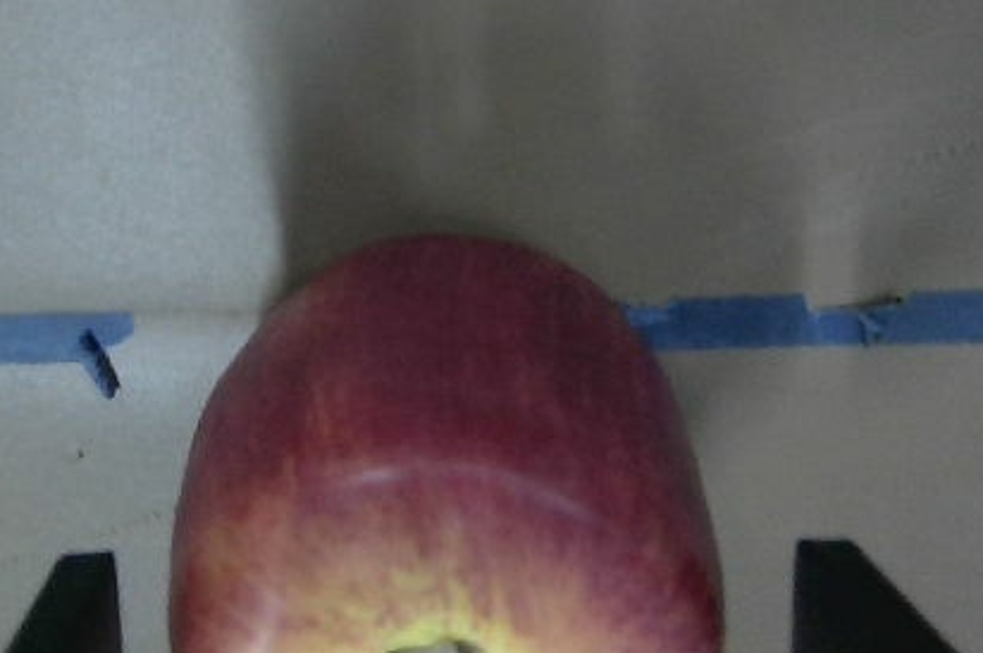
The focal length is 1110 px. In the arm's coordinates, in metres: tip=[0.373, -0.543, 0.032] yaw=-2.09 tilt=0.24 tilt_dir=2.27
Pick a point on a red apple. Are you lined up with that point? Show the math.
Red apple: pixel (444, 535)
Going straight down, the gripper lands at: (449, 570)
Offset right in the image ≈ 0.000 m
Offset up in the image ≈ 0.028 m
Image right, in the arm's axes = (cos(yaw), sin(yaw)) = (cos(-2.09), sin(-2.09)) = (-0.496, -0.868)
Image up, in the arm's axes = (-sin(yaw), cos(yaw)) = (0.868, -0.496)
Move = offset right · image right + offset up · image up = 0.000 · (-0.496, -0.868) + 0.028 · (0.868, -0.496) = (0.024, -0.014) m
New position = tip + move = (0.373, -0.543) + (0.024, -0.014) = (0.397, -0.557) m
Length of the move = √(0.024² + (-0.014)²) = 0.028 m
Lined up (within 0.02 m)? 0.028 ≥ 0.02, so no
